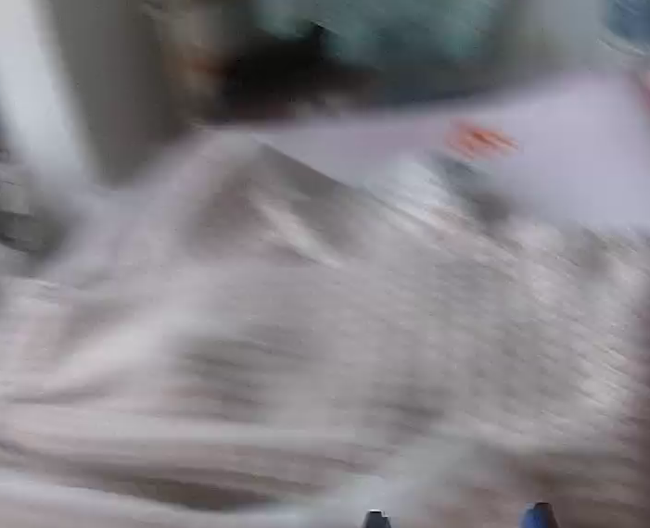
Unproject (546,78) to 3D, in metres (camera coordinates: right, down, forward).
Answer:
(0.671, -0.627, 1.679)

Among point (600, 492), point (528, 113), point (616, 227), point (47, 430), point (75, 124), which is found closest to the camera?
point (600, 492)

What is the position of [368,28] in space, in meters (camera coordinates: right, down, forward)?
(0.104, -0.768, 1.740)

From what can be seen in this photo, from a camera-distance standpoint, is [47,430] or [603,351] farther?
[47,430]

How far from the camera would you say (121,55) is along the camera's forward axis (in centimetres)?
163.0

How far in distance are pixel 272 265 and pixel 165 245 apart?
15.1cm

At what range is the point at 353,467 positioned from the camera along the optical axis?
202 millimetres

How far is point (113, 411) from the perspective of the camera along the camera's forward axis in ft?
0.888

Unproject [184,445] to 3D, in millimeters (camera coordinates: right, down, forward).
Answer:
(-61, 72, 226)

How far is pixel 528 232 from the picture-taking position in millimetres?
323

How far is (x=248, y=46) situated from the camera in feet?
5.949

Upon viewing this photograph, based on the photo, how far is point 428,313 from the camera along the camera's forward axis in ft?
0.937

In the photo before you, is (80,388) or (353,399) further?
(80,388)

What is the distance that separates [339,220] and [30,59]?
1.511 metres

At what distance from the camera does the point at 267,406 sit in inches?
9.46

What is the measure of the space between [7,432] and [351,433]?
0.732 feet

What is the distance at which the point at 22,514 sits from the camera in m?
0.242

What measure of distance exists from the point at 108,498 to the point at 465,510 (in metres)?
0.148

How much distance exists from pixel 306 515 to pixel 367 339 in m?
0.103

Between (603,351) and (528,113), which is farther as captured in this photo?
(528,113)

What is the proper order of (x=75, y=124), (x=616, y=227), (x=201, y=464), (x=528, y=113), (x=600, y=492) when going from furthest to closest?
1. (x=75, y=124)
2. (x=528, y=113)
3. (x=616, y=227)
4. (x=201, y=464)
5. (x=600, y=492)

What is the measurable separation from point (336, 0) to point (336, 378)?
5.671 feet

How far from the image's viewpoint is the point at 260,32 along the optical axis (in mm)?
1826
